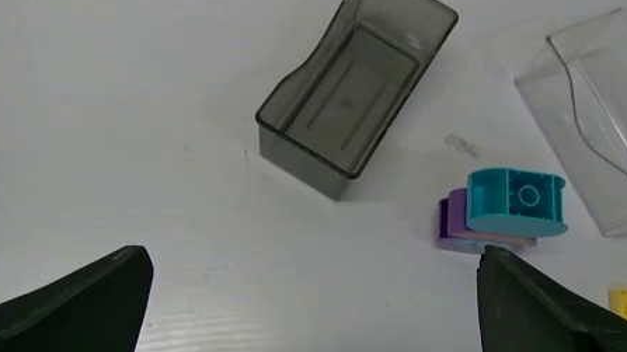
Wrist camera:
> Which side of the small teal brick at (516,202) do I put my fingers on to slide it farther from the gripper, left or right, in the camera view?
left
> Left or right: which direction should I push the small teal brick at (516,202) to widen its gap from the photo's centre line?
right
